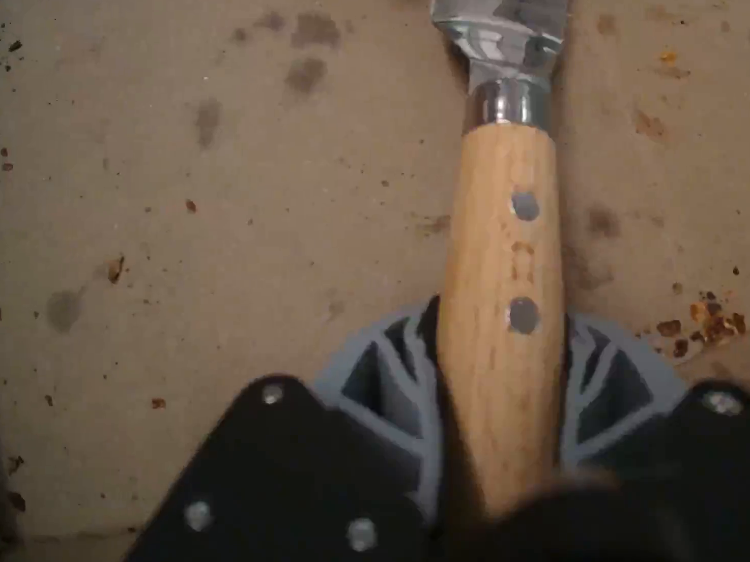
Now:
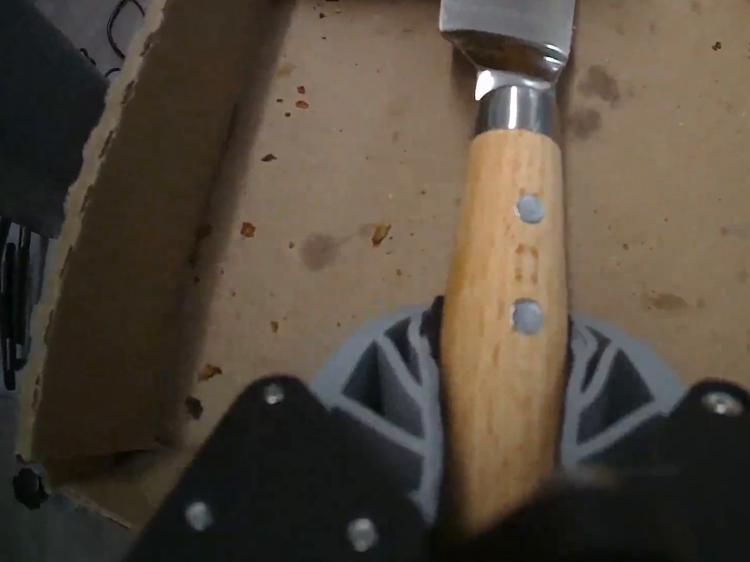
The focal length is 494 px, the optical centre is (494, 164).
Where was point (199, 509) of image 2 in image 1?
on the gripper
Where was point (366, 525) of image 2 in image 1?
on the gripper
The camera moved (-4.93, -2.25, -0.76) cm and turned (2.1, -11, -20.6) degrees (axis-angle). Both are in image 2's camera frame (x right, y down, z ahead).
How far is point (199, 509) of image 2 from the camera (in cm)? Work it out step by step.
In image 1: it moves with the camera, so can't triangulate
Estimated depth ≈ 5.1 cm
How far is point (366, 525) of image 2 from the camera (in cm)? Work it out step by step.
In image 1: it moves with the camera, so can't triangulate
Estimated depth ≈ 5.2 cm
